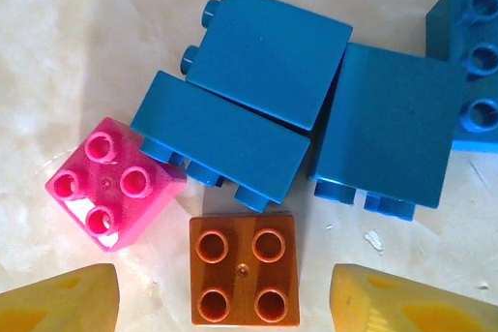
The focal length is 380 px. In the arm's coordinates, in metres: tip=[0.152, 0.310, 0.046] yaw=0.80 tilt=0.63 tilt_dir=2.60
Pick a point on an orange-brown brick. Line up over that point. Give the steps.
Orange-brown brick: pixel (243, 256)
Spot straight below the gripper: (234, 270)
Error right in the picture ≈ 0.003 m
Error up in the picture ≈ 0.004 m
Picture right, in the arm's axes = (cos(yaw), sin(yaw)) = (cos(0.80), sin(0.80)) = (0.697, 0.717)
Picture up, in the arm's axes = (-sin(yaw), cos(yaw)) = (-0.717, 0.697)
Move = error right × picture right + error up × picture up = 0.003 × (0.697, 0.717) + 0.004 × (-0.717, 0.697) = (-0.001, 0.005) m
New position = tip + move = (0.152, 0.310) + (-0.001, 0.005) = (0.151, 0.315) m
Distance to move = √((-0.001)² + 0.005²) = 0.005 m
Lined up before the move (within 0.02 m)? 0.005 < 0.02, so yes
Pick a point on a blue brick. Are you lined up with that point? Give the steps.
Blue brick: pixel (227, 142)
Spot straight below the gripper: (234, 270)
Error right in the picture ≈ 0.000 m
Error up in the picture ≈ 0.036 m
Picture right, in the arm's axes = (cos(yaw), sin(yaw)) = (cos(0.80), sin(0.80)) = (0.697, 0.717)
Picture up, in the arm's axes = (-sin(yaw), cos(yaw)) = (-0.717, 0.697)
Move = error right × picture right + error up × picture up = 0.000 × (0.697, 0.717) + 0.036 × (-0.717, 0.697) = (-0.026, 0.025) m
New position = tip + move = (0.152, 0.310) + (-0.026, 0.025) = (0.126, 0.335) m
Distance to move = √((-0.026)² + 0.025²) = 0.036 m
Lined up (within 0.02 m)? 0.036 ≥ 0.02, so no
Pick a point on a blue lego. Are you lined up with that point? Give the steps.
Blue lego: pixel (268, 55)
Spot straight below the gripper: (234, 270)
Error right in the picture ≈ 0.011 m
Error up in the picture ≈ 0.060 m
Picture right, in the arm's axes = (cos(yaw), sin(yaw)) = (cos(0.80), sin(0.80)) = (0.697, 0.717)
Picture up, in the arm's axes = (-sin(yaw), cos(yaw)) = (-0.717, 0.697)
Move = error right × picture right + error up × picture up = 0.011 × (0.697, 0.717) + 0.060 × (-0.717, 0.697) = (-0.035, 0.050) m
New position = tip + move = (0.152, 0.310) + (-0.035, 0.050) = (0.117, 0.360) m
Distance to move = √((-0.035)² + 0.050²) = 0.061 m
Lined up (within 0.02 m)? 0.061 ≥ 0.02, so no
